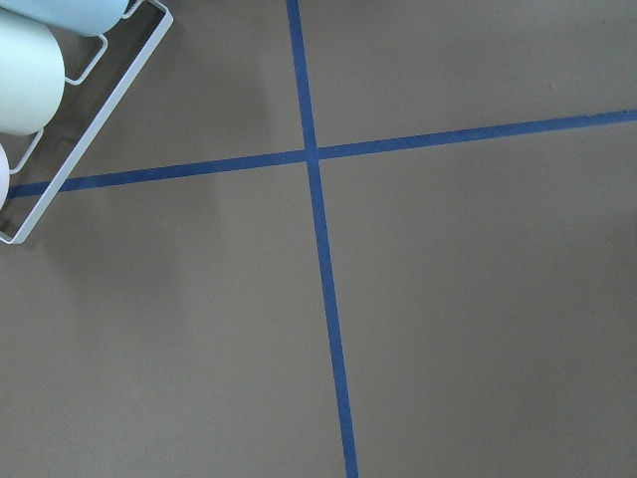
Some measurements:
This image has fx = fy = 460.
### How far off is the spot at (243, 344) from whoever took this picture? Reply in plain English.
The spot at (243, 344) is at a depth of 382 millimeters.

### what depth is the spot at (466, 327) at
Reply in plain English.
The distance between the lens and the spot at (466, 327) is 387 millimeters.

### What distance is the spot at (466, 299) from the camera at? Reply in plain English.
The spot at (466, 299) is at a depth of 387 millimeters.

### I'd like to know the distance between the spot at (243, 344) and the spot at (184, 325). Reply in plain English.
The distance separating the spot at (243, 344) and the spot at (184, 325) is roughly 51 millimeters.

